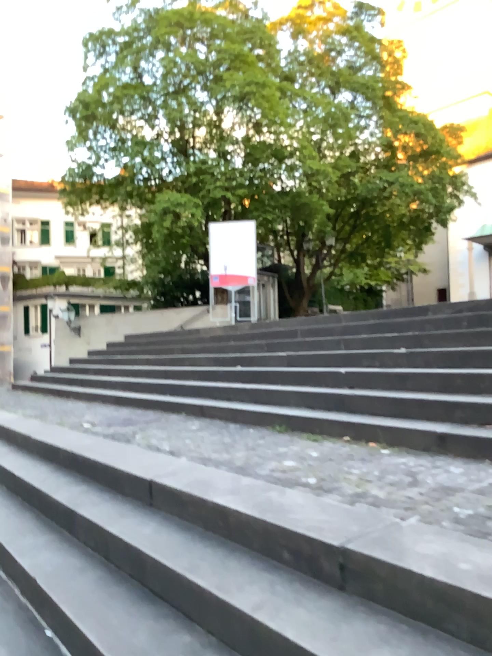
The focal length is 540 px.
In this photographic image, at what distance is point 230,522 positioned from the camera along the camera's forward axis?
2211 millimetres

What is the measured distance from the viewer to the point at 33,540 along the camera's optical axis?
2.62 meters

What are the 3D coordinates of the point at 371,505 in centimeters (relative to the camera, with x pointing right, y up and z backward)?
(51, -74, -217)

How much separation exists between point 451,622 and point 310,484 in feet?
3.19

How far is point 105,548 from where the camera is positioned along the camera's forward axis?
249 cm

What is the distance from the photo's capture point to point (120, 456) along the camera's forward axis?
128 inches

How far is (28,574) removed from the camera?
2410 millimetres

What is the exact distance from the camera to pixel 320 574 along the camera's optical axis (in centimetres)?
183

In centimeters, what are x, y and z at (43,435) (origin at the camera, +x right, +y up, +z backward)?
(-153, -87, -412)

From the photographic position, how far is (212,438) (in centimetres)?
361

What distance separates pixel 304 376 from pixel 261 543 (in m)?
2.93

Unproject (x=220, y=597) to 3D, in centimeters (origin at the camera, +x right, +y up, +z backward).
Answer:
(-8, -92, -181)

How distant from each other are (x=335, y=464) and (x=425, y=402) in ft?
3.54

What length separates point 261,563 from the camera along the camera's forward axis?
203 cm

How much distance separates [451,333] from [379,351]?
624 millimetres

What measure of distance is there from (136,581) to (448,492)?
1402 millimetres

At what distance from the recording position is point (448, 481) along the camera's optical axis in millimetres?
2533
